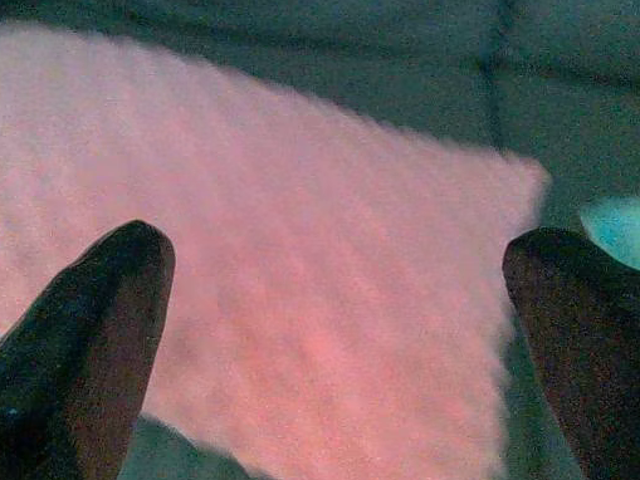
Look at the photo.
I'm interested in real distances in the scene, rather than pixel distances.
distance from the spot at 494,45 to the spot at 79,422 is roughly 50.8cm
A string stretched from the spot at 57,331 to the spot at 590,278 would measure 7.5cm.
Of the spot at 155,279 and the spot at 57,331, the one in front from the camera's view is the spot at 57,331.
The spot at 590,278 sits 7.7cm from the camera.
